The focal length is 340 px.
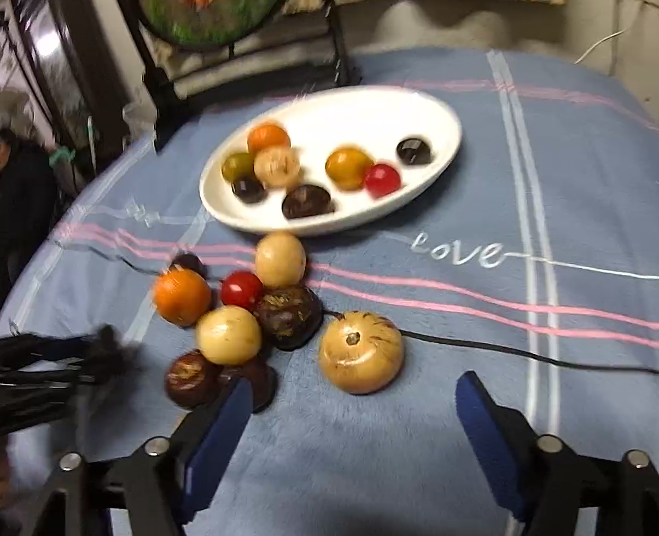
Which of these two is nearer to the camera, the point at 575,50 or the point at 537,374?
the point at 537,374

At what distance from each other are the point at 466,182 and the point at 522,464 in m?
0.244

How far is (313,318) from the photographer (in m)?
0.207

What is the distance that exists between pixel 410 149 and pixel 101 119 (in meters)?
1.627

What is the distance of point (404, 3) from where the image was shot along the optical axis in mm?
780

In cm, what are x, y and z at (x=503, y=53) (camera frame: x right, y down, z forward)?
(28.1, -36.8, 42.5)

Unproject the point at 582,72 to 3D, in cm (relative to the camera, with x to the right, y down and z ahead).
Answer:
(39.5, -32.7, 35.5)

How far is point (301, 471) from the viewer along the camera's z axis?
15.5cm

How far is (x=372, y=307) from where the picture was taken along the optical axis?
0.211 meters

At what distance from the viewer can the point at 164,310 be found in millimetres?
225

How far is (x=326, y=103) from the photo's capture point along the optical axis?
387mm

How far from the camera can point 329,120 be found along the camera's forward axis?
379 millimetres

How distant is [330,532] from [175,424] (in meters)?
0.124

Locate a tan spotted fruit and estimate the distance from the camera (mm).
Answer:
[361,351], 165 mm

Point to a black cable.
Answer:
[598,367]

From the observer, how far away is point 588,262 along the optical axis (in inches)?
6.97

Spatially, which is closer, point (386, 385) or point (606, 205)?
point (386, 385)

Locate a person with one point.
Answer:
(15, 195)

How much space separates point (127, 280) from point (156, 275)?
42 mm

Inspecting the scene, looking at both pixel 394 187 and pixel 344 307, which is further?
pixel 394 187
